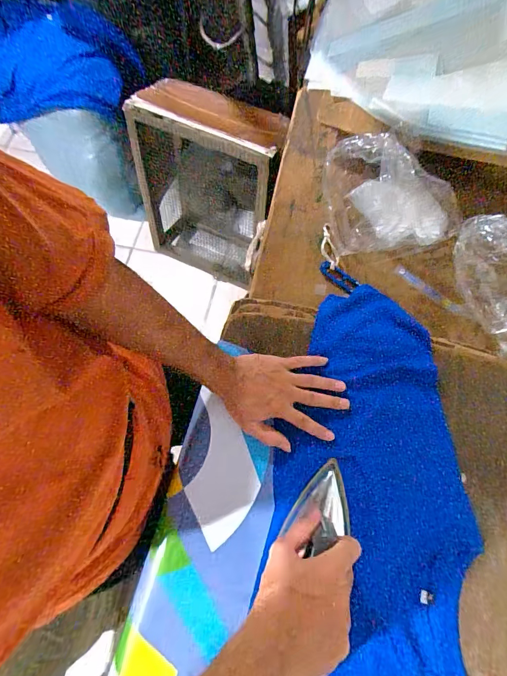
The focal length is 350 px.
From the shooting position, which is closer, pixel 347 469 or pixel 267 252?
pixel 347 469

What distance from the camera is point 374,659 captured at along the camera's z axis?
0.468 meters

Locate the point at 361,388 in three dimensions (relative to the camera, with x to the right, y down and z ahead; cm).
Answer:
(16.4, 6.9, 51.6)

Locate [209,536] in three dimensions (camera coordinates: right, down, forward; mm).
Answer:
(-53, 256, 511)

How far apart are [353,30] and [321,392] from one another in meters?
0.729

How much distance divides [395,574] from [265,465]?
8.40 inches

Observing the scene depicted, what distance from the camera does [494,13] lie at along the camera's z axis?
1.902 feet

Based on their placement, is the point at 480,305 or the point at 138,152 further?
the point at 138,152

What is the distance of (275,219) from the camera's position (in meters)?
0.648

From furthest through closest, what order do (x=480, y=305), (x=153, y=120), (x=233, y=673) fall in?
(x=153, y=120) > (x=480, y=305) > (x=233, y=673)

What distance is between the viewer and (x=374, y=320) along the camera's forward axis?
547 mm

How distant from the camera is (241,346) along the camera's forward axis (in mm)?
554

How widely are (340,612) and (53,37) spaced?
1602 mm

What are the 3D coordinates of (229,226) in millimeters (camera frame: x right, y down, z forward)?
(-92, -470, 1397)

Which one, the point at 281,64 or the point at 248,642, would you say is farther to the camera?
the point at 281,64

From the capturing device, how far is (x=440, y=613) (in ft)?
1.526

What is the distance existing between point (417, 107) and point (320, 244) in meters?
0.299

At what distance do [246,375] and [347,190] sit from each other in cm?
40.3

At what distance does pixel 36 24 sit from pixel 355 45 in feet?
3.546

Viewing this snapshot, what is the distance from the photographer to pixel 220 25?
120.2 cm

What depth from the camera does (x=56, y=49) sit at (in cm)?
108.3

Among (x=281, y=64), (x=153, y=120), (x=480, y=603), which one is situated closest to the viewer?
(x=480, y=603)

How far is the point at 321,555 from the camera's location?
1.316ft
